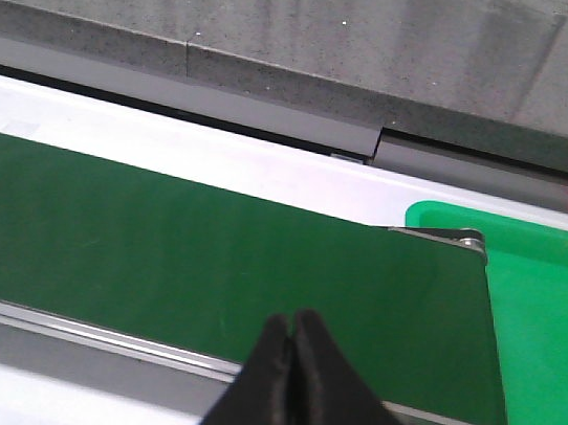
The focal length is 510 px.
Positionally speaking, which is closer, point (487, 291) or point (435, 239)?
point (487, 291)

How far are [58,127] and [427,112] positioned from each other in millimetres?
381

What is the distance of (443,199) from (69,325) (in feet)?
1.314

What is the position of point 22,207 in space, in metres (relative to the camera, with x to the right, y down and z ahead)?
(-0.179, -0.003, 0.359)

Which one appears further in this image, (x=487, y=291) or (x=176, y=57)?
(x=176, y=57)

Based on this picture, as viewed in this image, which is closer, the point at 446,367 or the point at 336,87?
the point at 446,367

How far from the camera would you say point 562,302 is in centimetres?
46.6

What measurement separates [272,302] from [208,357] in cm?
5.7

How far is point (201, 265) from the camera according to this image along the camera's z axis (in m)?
0.346

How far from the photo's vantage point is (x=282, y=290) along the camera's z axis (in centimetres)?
34.1

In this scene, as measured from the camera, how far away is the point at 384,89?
1.734 feet

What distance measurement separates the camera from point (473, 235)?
41.2 cm

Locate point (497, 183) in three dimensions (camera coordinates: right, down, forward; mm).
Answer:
(238, -32, 576)

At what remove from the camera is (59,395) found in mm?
333

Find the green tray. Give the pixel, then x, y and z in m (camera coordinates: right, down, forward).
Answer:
[565, 318], at (0.245, 0.093, 0.451)

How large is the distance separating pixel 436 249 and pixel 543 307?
0.141 m

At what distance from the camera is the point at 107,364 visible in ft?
1.153

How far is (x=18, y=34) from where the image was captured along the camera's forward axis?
55.7 centimetres
